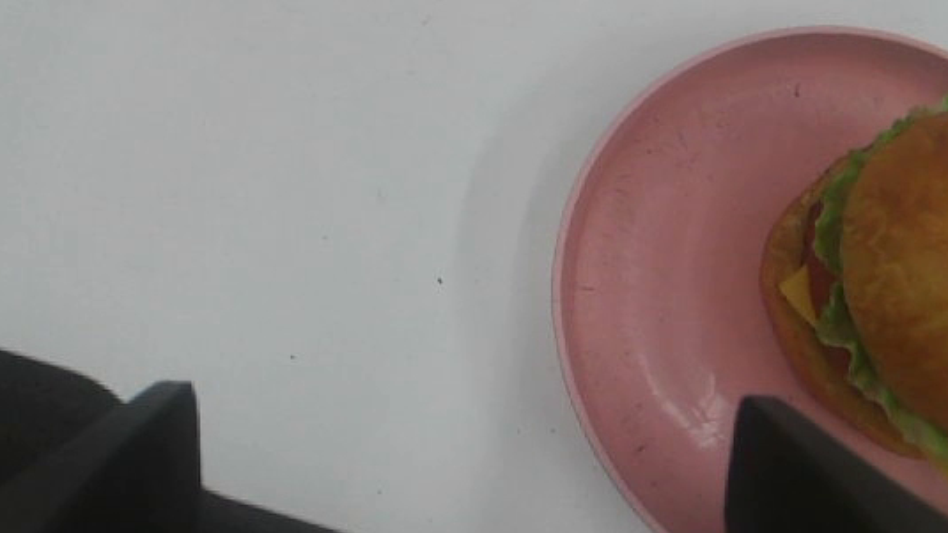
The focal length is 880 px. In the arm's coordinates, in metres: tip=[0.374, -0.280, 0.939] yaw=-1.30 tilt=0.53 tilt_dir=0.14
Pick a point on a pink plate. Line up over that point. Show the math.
Pink plate: at (670, 270)
Going straight down, the gripper lands at: (417, 396)
Offset right in the picture ≈ 0.090 m
Offset up in the picture ≈ 0.045 m
Picture right, in the arm's axes = (cos(yaw), sin(yaw)) = (cos(-1.30), sin(-1.30)) = (0.267, -0.964)
Picture up, in the arm's axes = (-sin(yaw), cos(yaw)) = (0.964, 0.267)
Move = offset right × picture right + offset up × picture up = 0.090 × (0.267, -0.964) + 0.045 × (0.964, 0.267) = (0.067, -0.075) m
New position = tip + move = (0.374, -0.280) + (0.067, -0.075) = (0.441, -0.355) m
Length of the move = √(0.067² + (-0.075)²) = 0.101 m
Already lined up (within 0.02 m)? 0.101 ≥ 0.02, so no
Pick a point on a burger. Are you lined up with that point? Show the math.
Burger: at (945, 270)
Going straight down, the gripper lands at: (417, 396)
Offset right in the picture ≈ 0.136 m
Offset up in the picture ≈ 0.037 m
Picture right, in the arm's axes = (cos(yaw), sin(yaw)) = (cos(-1.30), sin(-1.30)) = (0.267, -0.964)
Picture up, in the arm's axes = (-sin(yaw), cos(yaw)) = (0.964, 0.267)
Move = offset right × picture right + offset up × picture up = 0.136 × (0.267, -0.964) + 0.037 × (0.964, 0.267) = (0.072, -0.121) m
New position = tip + move = (0.374, -0.280) + (0.072, -0.121) = (0.446, -0.401) m
Length of the move = √(0.072² + (-0.121)²) = 0.141 m
Lined up (within 0.02 m)? 0.141 ≥ 0.02, so no
